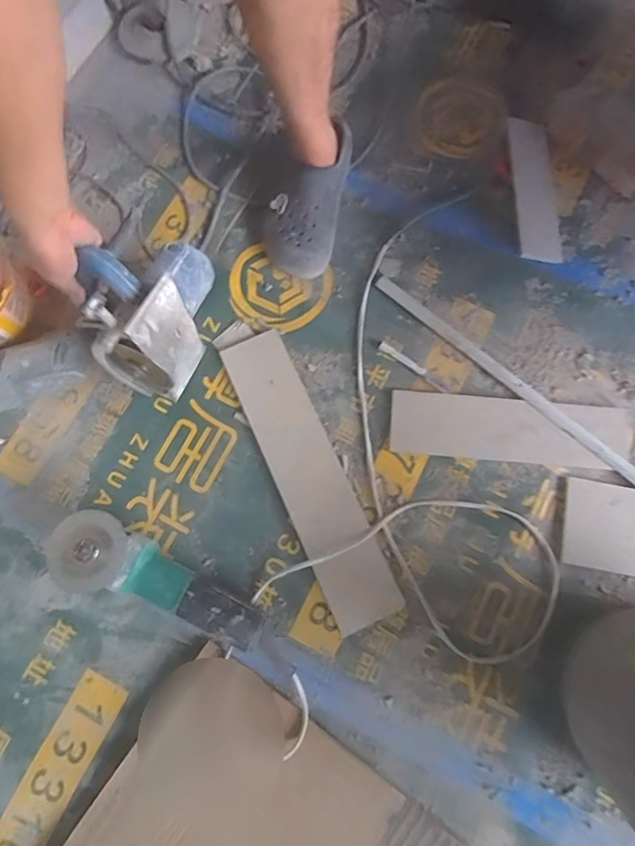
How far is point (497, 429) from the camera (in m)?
0.674
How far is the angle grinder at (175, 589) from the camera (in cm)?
58.7
